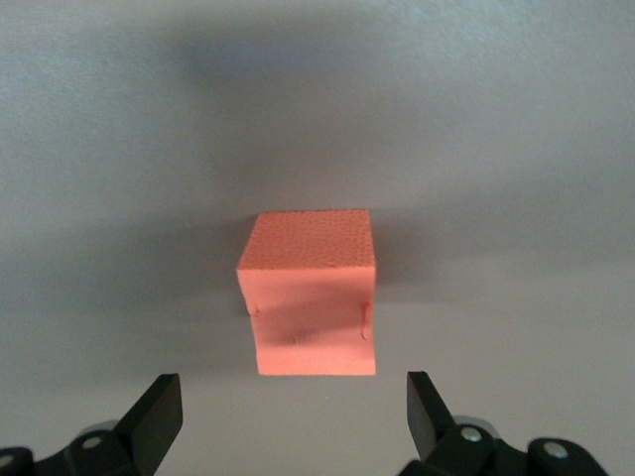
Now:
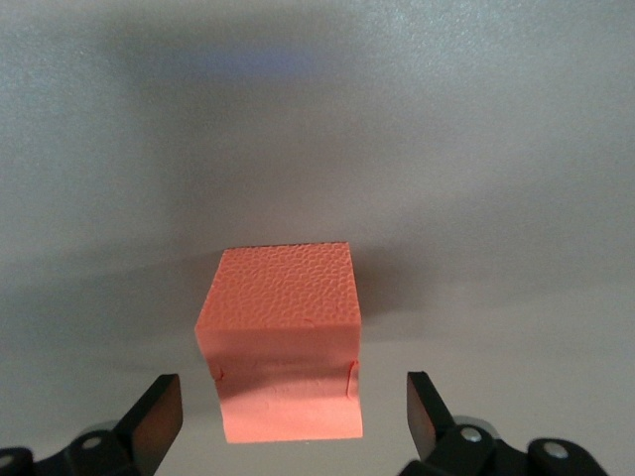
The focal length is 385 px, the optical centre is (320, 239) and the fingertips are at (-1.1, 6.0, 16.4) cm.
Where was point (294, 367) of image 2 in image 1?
[318, 307]
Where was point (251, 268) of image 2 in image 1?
[283, 227]
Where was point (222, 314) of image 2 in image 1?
[259, 260]
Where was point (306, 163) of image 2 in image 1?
[331, 138]
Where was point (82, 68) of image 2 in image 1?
[149, 55]
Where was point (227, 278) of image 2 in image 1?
[262, 234]
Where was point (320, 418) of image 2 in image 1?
[339, 355]
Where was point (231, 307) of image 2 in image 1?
[266, 255]
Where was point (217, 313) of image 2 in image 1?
[255, 259]
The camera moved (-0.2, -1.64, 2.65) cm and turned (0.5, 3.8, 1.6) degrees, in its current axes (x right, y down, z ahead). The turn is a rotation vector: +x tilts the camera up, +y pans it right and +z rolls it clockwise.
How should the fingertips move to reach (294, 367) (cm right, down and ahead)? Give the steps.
In image 1: (318, 307)
Lens distortion: small
Without the rotation = (318, 307) rotated by (-0.5, -3.8, -1.6) degrees = (294, 311)
Shift in y = 311 - 367 = -56 px
Pixels from centre = 311 - 239 = 72 px
Depth = (focal length × move down - pixels from centre × move ahead) / shift = (385 × (-1.64) - 72 × 2.65) / (-56) = (-631.4 - 190.8) / (-56) = -822.2 / (-56) = 14.7 cm
Right of the camera = (x - centre x) × depth / focal length = (294 - 320) × 14.7 / 385 = -1.0 cm
Down from the camera = (y - centre y) × depth / focal length = (367 - 239) × 14.7 / 385 = 4.9 cm
From the fingertips = (right, down, depth) - fingertips = (-1.0, 4.9, 14.7) - (-1.1, 6.0, 16.4) = (0.1, -1.1, -1.7) cm
If I closed now, would that point be between the fingertips? maybe
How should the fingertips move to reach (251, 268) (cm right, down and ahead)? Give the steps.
In image 1: (283, 227)
Lens distortion: small
Without the rotation = (283, 227) rotated by (-0.5, -3.8, -1.6) degrees = (257, 232)
Shift in y = 232 - 268 = -36 px
Pixels from centre = 232 - 239 = -7 px
Depth = (focal length × move down - pixels from centre × move ahead) / shift = (385 × (-1.64) - (-7) × 2.65) / (-36) = (-631.4 - (-18.55)) / (-36) = -612.85 / (-36) = 17.0 cm
Right of the camera = (x - centre x) × depth / focal length = (251 - 320) × 17.0 / 385 = -3.0 cm
Down from the camera = (y - centre y) × depth / focal length = (268 - 239) × 17.0 / 385 = 1.3 cm
From the fingertips = (right, down, depth) - fingertips = (-3.0, 1.3, 17.0) - (-1.1, 6.0, 16.4) = (-1.9, -4.7, 0.6) cm
If I closed now, would that point be between the fingertips? no
